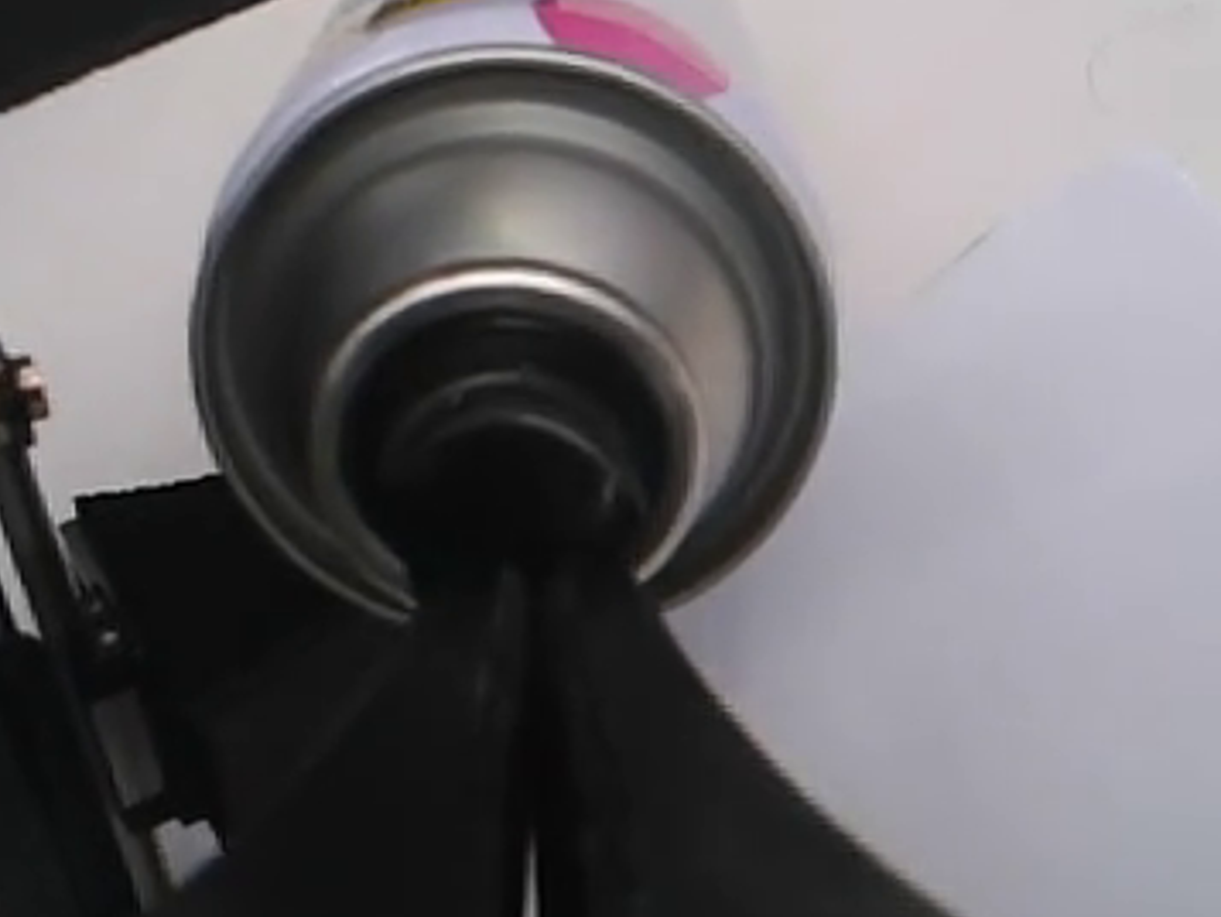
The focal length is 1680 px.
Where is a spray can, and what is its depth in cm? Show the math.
Position in the image: (548, 200)
Opposite edges: (196, 385), (788, 160)
Span in pixels = sqrt((788 - 196)**2 + (385 - 160)**2) = 633 px
Actual span ~ 5.6 cm
Distance = focal length * actual span / span in pixels = 1680 * 5.6 / 633 = 14.9 cm
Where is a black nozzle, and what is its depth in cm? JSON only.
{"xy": [511, 443], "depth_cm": 13.0}
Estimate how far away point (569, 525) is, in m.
0.13
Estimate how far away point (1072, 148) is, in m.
0.30
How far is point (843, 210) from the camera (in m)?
0.32
